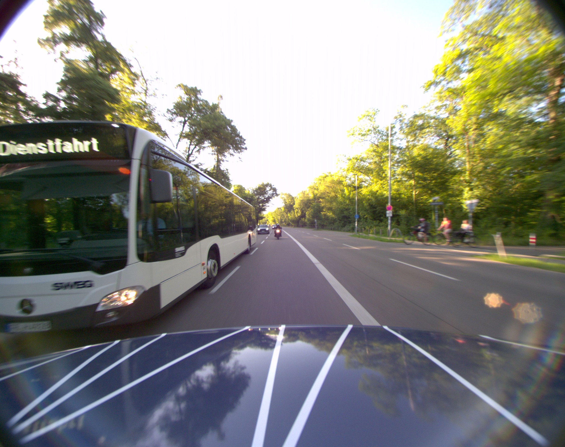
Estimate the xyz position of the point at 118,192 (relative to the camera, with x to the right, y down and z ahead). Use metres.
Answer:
(-2.22, -0.45, 2.66)

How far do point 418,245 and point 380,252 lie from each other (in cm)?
456

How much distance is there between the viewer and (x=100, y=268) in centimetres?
248

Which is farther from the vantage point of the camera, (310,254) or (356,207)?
(356,207)

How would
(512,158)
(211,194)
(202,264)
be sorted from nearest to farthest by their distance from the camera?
(202,264)
(211,194)
(512,158)

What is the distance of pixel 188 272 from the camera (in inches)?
148

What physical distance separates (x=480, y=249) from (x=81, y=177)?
17346mm

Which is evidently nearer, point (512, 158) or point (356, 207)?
point (512, 158)

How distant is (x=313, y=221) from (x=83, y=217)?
210ft

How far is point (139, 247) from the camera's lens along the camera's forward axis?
2.61m

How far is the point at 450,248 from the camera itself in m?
11.6

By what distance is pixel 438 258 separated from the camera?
325 inches

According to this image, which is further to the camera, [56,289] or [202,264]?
[202,264]

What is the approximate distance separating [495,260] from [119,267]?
1086 cm

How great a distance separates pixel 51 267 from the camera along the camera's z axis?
2.53m

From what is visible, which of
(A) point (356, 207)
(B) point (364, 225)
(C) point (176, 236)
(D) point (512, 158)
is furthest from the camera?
(A) point (356, 207)

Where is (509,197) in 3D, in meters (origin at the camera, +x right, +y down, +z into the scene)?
(20.13, -2.48, 17.65)

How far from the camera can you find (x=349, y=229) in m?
33.7

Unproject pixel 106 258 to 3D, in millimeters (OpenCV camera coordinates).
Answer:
(-2298, 417, 2574)

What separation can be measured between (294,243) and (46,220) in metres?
13.2

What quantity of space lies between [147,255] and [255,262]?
635 cm

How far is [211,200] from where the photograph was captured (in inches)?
208

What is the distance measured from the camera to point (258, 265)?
8170mm
